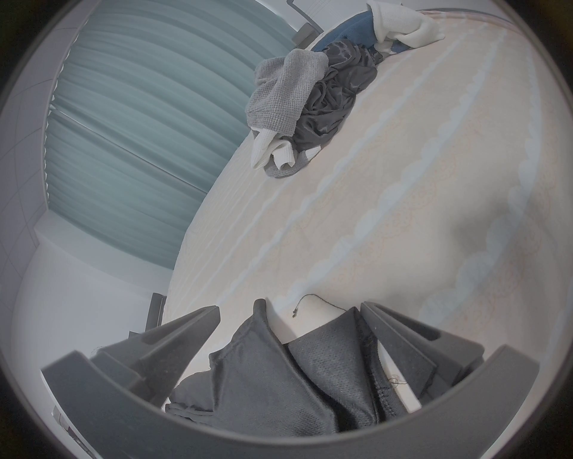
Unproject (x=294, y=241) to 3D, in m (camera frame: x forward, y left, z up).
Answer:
(0.170, -0.009, -0.014)

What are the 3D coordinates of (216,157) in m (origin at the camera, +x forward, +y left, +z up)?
(1.289, 0.653, 0.669)

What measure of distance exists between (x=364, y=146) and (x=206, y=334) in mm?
215

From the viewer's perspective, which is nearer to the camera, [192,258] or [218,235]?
[218,235]

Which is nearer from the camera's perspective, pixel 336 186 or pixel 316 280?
pixel 316 280

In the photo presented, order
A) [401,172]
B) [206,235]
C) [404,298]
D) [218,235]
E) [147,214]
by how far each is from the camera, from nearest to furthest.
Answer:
[404,298] → [401,172] → [218,235] → [206,235] → [147,214]

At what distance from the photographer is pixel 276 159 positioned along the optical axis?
218mm

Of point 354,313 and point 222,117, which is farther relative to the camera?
point 222,117

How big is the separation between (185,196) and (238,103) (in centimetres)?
105.7

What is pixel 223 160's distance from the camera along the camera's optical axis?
4.347 feet

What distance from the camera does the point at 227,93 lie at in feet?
3.108

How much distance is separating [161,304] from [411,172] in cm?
275.2

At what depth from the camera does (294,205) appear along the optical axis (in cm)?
19.8

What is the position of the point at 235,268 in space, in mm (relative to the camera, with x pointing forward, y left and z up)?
(248, 85, -66)

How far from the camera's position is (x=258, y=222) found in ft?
0.825

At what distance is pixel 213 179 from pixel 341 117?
151.5 cm

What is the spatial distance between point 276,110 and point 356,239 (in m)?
0.167

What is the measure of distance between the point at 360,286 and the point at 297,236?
0.087 m

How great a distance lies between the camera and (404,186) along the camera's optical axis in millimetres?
100

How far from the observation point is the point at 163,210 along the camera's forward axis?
4.836ft

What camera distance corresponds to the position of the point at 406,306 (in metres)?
0.072

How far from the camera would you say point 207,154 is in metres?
1.242

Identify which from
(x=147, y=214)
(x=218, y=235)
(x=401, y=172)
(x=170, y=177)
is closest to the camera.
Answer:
(x=401, y=172)
